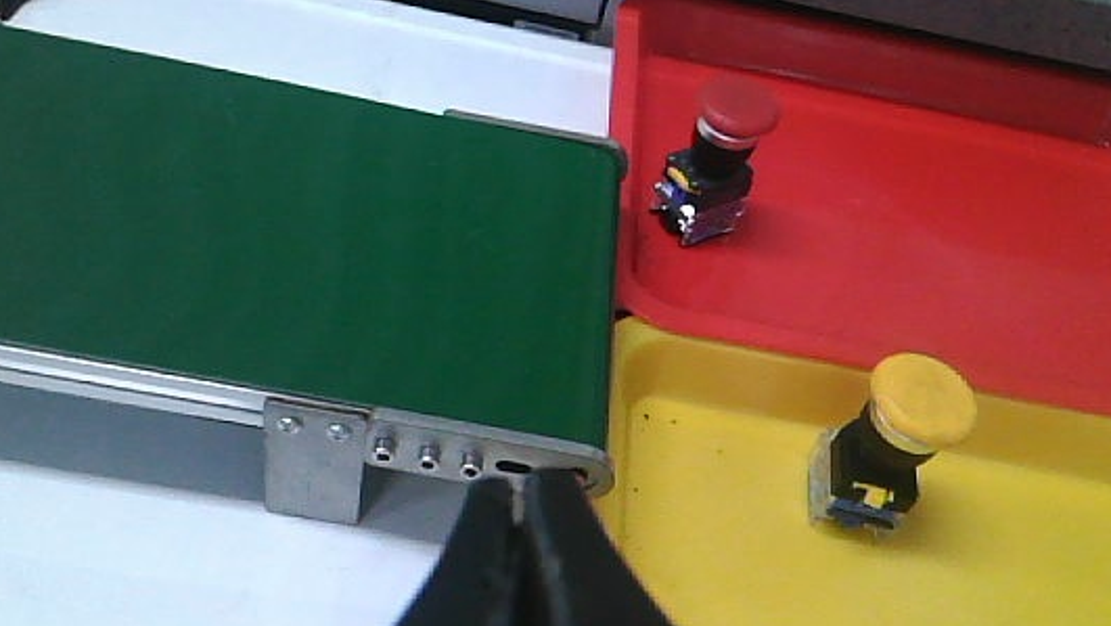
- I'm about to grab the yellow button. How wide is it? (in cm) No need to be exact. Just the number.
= 4
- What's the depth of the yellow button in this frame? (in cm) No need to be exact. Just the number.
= 36
